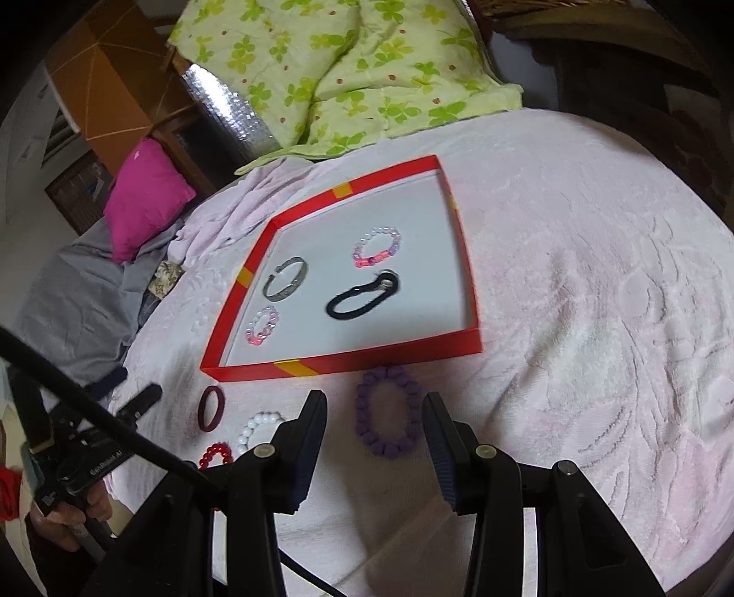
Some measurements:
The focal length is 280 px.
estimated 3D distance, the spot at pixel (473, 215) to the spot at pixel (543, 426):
0.21 m.
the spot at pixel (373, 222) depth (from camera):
0.31 m.
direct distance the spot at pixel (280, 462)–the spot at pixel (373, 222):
0.28 m.
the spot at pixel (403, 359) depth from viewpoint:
0.19 m.
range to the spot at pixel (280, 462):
0.08 m.
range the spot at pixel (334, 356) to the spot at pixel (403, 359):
0.05 m.
